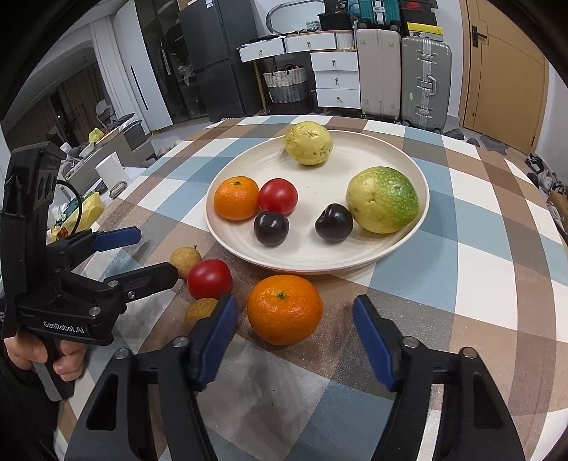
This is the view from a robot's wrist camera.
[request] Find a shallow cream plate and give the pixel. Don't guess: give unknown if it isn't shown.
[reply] [373, 258]
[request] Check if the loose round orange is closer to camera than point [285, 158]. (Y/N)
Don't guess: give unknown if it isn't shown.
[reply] Y
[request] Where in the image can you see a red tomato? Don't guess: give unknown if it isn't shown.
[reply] [209, 278]
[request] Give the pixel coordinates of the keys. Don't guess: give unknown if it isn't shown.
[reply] unknown
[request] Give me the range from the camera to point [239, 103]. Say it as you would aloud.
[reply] One thousand seven hundred eighty millimetres
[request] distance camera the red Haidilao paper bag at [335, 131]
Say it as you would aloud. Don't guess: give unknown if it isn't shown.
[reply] unknown
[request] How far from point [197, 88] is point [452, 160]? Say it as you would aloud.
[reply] Two thousand seven hundred fourteen millimetres
